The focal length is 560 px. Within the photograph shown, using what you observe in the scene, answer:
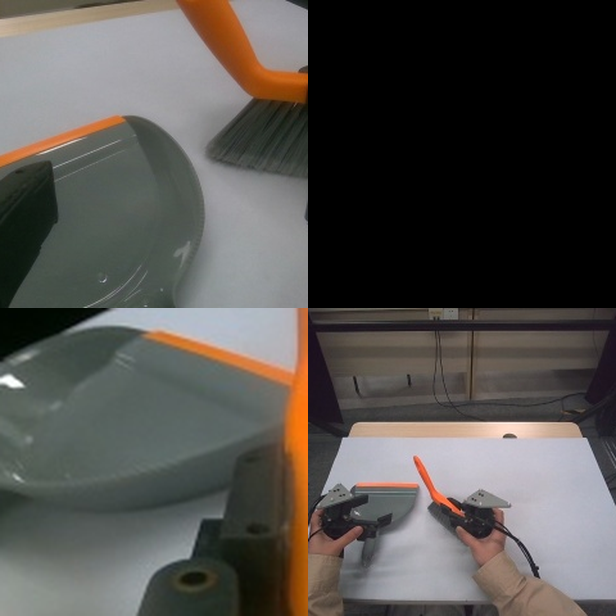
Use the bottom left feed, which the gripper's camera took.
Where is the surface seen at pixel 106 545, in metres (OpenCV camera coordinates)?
(-0.016, 0.032, 0.222)

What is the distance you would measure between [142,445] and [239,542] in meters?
0.197

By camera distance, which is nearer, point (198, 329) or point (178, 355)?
point (178, 355)

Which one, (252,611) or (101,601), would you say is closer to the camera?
(252,611)

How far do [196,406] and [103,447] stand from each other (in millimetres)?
48

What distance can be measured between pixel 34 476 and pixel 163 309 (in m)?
0.196

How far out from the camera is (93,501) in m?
0.218

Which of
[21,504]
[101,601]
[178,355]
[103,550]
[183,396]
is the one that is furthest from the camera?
[178,355]

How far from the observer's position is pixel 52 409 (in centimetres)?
31.6

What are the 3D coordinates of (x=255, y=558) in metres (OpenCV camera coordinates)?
(0.014, 0.013, 0.074)

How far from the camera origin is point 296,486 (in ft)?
0.295

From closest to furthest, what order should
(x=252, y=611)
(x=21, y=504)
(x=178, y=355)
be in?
1. (x=252, y=611)
2. (x=21, y=504)
3. (x=178, y=355)

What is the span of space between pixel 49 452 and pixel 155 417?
0.171 ft

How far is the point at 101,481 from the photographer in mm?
201

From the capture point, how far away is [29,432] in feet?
0.964

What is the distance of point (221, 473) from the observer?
8.39 inches

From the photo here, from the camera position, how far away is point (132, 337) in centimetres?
35.4

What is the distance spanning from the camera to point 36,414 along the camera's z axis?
0.309 metres

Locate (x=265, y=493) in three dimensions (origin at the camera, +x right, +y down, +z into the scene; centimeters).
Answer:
(1.7, 0.5, 8.5)

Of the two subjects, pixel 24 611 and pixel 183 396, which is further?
pixel 183 396

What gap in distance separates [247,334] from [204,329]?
3.6 centimetres

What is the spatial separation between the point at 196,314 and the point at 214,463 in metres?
0.209

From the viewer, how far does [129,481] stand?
0.203 meters
